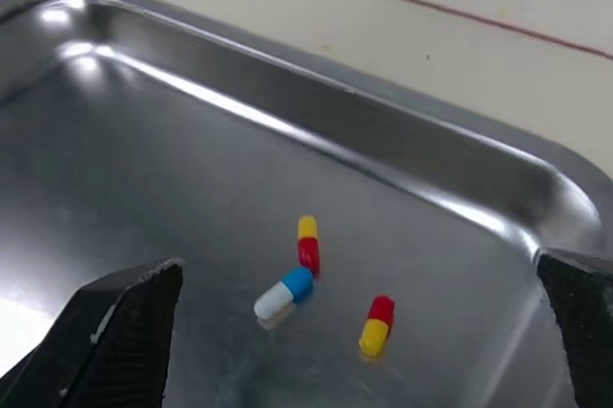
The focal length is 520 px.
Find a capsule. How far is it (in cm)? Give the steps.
Position in the image: (299, 283)
Opposite edges: (256, 315), (311, 274)
Size in the image = sqrt((311 - 256)^2 + (315 - 274)^2) = 69 px
Physical size ≈ 2.2 cm
Distance = focal length * physical size / size in the image = 520 * 2.2 / 69 = 16.6 cm
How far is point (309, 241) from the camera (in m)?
0.179
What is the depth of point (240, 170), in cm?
21.0
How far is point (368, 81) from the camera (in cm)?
20.3
